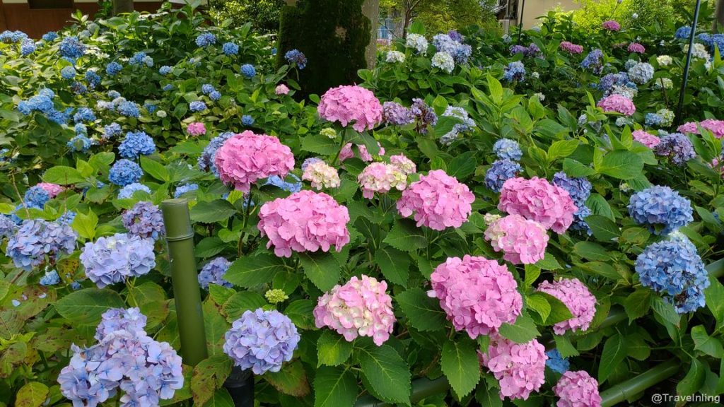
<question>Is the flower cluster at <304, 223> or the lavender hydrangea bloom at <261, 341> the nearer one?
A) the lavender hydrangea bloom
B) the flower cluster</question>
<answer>A</answer>
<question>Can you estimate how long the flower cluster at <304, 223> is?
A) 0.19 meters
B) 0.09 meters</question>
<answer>A</answer>
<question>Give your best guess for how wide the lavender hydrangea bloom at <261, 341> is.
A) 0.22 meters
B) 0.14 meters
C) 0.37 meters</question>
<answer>B</answer>
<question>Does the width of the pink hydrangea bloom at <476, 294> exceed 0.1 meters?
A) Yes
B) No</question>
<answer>A</answer>
